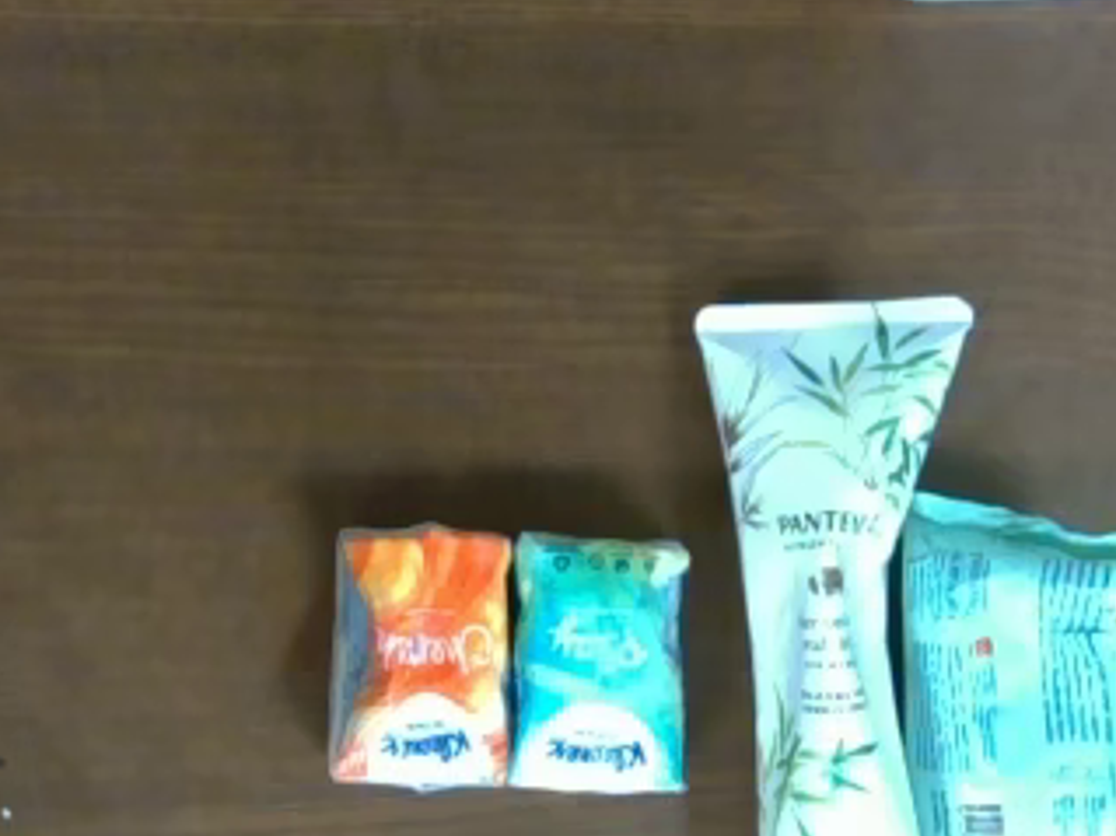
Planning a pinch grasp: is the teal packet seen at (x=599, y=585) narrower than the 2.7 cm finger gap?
Nope.
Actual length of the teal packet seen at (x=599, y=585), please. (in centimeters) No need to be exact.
7 cm.
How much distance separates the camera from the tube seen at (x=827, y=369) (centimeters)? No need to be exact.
32 cm.
